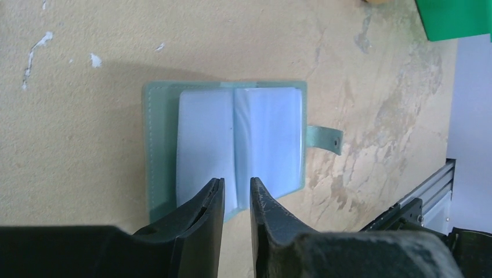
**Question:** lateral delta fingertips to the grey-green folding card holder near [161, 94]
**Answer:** I'd say 1.8 inches to the left.

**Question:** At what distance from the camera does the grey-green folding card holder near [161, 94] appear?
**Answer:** It's 6.1 inches away.

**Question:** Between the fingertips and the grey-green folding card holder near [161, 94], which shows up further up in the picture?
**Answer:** In the picture, the grey-green folding card holder near [161, 94] appears further up.

